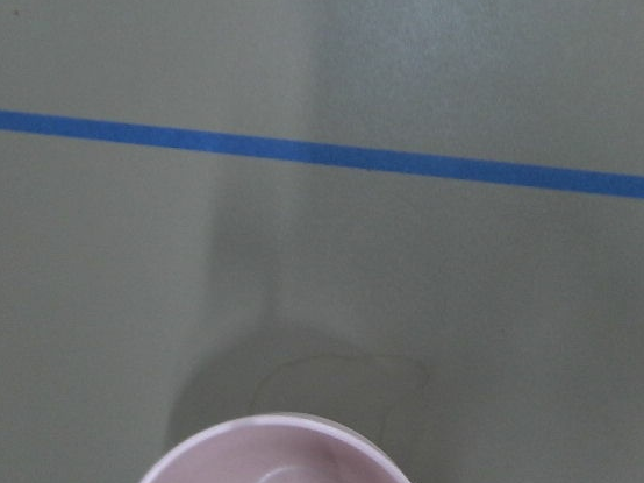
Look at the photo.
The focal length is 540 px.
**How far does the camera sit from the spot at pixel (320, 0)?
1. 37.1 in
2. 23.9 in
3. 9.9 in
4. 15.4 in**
3. 9.9 in

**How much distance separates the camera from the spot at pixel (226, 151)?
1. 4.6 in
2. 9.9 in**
2. 9.9 in

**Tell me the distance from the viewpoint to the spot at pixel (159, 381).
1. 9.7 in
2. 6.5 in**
1. 9.7 in

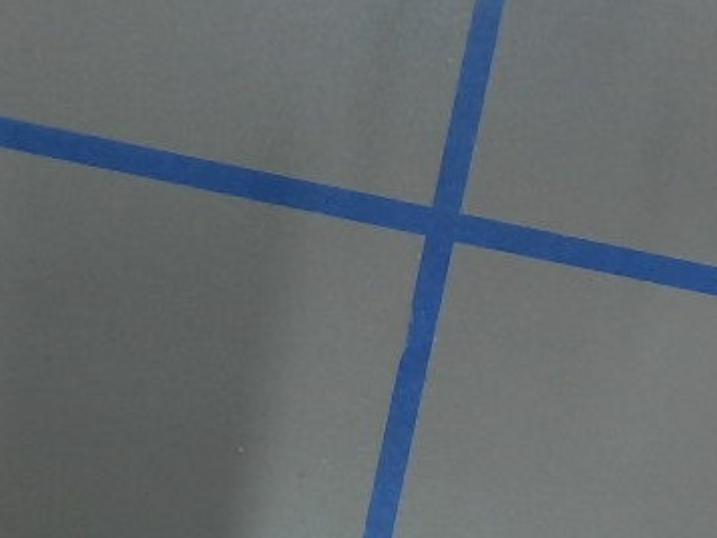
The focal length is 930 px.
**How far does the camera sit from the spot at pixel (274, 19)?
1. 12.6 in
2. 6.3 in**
1. 12.6 in

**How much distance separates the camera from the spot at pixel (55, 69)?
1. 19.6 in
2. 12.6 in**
2. 12.6 in

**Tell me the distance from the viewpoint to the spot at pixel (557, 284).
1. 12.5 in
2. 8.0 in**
1. 12.5 in

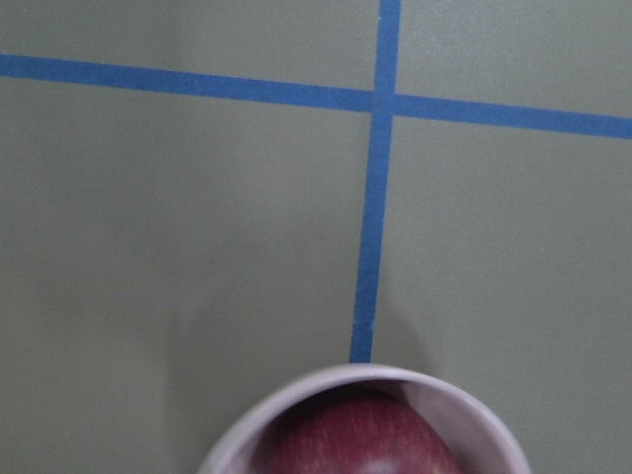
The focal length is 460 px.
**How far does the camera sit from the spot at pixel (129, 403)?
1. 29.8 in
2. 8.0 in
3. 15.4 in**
2. 8.0 in

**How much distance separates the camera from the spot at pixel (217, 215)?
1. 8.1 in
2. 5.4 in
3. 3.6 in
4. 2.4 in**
1. 8.1 in

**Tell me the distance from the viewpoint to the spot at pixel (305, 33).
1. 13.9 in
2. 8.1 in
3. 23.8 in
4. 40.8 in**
2. 8.1 in

